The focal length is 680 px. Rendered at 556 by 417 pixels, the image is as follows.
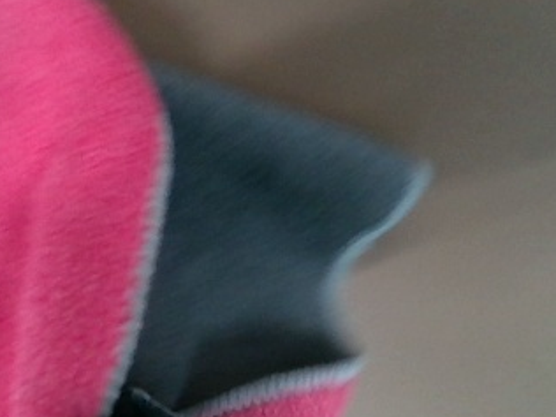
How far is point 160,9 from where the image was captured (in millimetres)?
179

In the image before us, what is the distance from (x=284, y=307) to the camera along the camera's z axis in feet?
0.706

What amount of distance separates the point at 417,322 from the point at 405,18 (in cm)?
13.1

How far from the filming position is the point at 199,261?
0.200 metres

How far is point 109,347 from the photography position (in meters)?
0.155

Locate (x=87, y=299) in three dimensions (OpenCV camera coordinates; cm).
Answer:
(-4.6, 2.2, 16.0)

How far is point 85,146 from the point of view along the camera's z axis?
0.171m

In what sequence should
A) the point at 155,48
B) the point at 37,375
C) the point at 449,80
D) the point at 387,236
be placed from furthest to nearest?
the point at 387,236
the point at 449,80
the point at 155,48
the point at 37,375

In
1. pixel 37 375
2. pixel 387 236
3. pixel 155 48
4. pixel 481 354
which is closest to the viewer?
pixel 37 375

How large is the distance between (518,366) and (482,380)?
0.054 ft

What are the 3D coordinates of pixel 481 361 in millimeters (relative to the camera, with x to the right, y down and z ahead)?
(88, 66, 299)

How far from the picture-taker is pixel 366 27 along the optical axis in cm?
19.1

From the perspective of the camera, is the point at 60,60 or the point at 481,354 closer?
the point at 60,60

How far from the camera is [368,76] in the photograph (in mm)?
202

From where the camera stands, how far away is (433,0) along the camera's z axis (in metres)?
0.190

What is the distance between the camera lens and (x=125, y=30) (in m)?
0.181

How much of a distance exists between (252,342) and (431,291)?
90 mm

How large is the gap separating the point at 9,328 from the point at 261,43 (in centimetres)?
10.1

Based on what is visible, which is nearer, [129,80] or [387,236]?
[129,80]

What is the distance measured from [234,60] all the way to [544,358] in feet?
0.665

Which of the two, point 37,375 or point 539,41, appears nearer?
point 37,375

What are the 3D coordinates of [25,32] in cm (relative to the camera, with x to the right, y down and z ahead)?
(-6.3, -4.4, 16.7)
